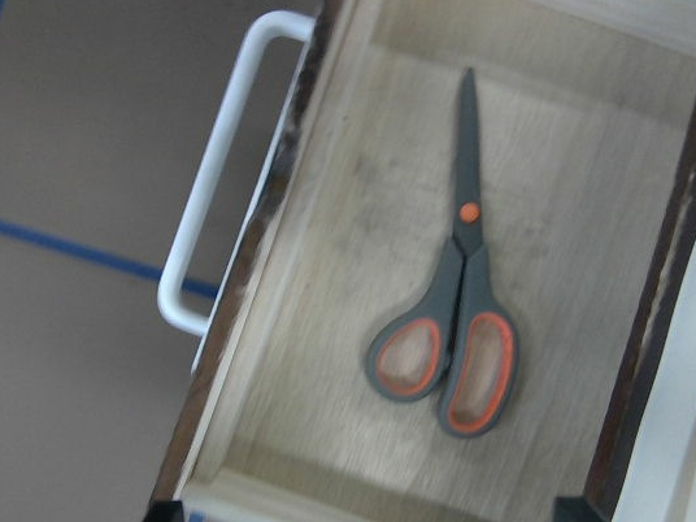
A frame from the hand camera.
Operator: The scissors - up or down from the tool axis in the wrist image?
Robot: up
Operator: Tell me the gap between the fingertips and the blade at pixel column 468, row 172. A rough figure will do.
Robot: about 21 centimetres
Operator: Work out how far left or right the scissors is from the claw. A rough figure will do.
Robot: right by 6 centimetres
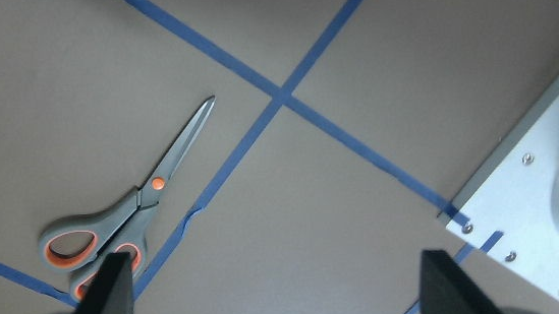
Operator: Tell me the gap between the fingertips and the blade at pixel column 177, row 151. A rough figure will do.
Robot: about 21 centimetres
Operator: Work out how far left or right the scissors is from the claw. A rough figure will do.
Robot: left by 11 centimetres
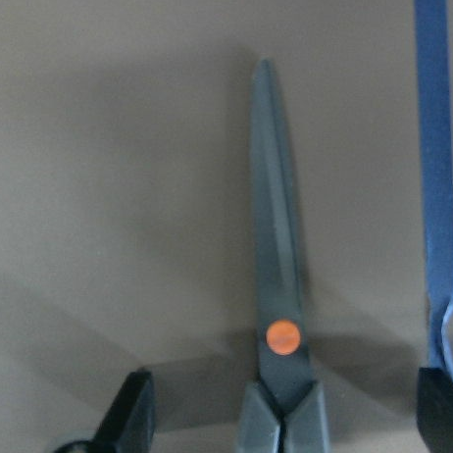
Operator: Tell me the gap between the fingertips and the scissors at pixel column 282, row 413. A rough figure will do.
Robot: about 2 centimetres
